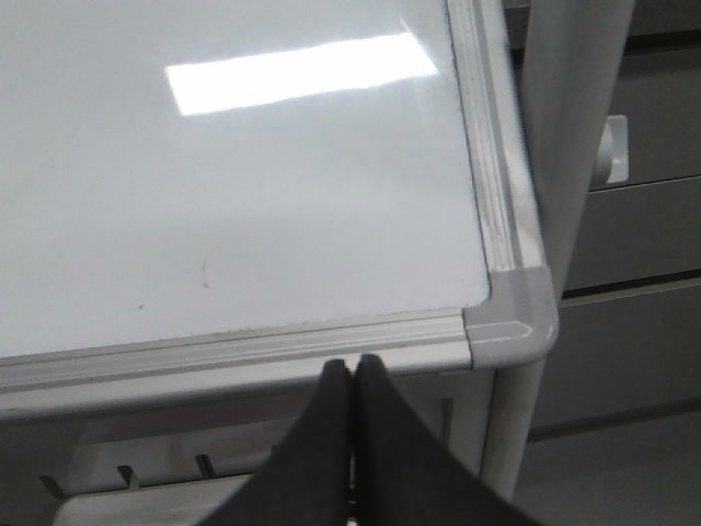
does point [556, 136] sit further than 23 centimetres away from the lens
nope
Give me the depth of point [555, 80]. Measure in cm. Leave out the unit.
17.2
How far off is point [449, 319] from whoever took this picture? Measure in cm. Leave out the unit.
18.4
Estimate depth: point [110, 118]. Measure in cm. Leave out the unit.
19.5
